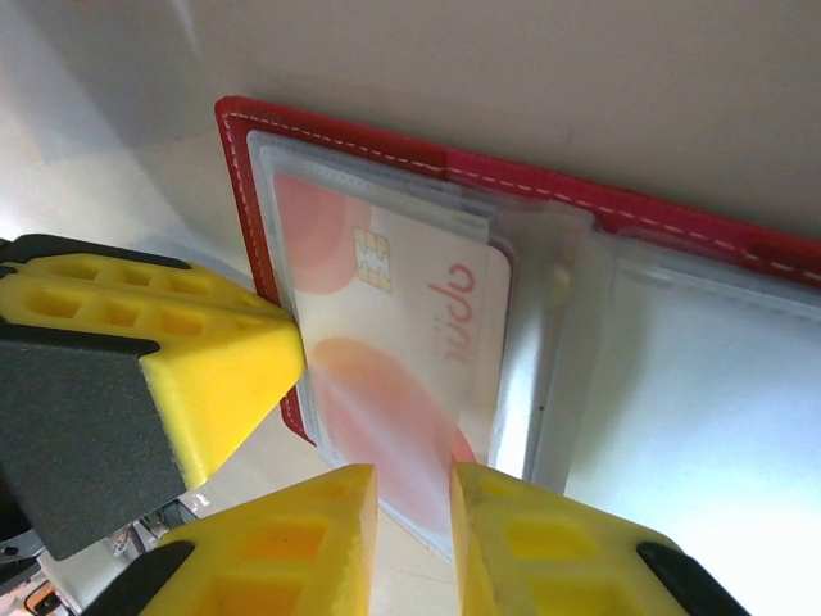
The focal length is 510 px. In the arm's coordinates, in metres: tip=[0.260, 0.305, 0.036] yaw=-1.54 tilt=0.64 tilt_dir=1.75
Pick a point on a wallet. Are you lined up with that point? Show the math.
Wallet: at (654, 327)
Going straight down, the gripper lands at: (458, 440)
Error right in the image ≈ 0.028 m
Error up in the image ≈ 0.038 m
Image right, in the arm's axes = (cos(yaw), sin(yaw)) = (cos(-1.54), sin(-1.54)) = (0.031, -1.000)
Image up, in the arm's axes = (-sin(yaw), cos(yaw)) = (1.000, 0.031)
Move = error right · image right + error up · image up = 0.028 · (0.031, -1.000) + 0.038 · (1.000, 0.031) = (0.039, -0.027) m
Goal = tip + move = (0.260, 0.305) + (0.039, -0.027) = (0.299, 0.278) m
Distance to move = √(0.039² + (-0.027)²) = 0.047 m
Lined up (within 0.02 m)? 0.047 ≥ 0.02, so no
